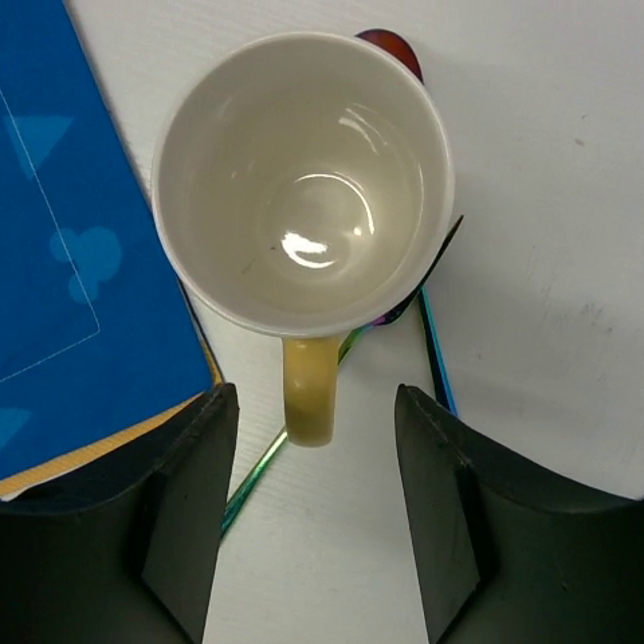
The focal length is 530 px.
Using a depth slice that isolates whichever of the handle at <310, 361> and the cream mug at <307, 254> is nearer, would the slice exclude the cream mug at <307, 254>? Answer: yes
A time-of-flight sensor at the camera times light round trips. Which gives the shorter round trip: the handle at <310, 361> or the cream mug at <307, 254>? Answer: the handle
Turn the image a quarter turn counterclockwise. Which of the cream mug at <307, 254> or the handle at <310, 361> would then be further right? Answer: the handle
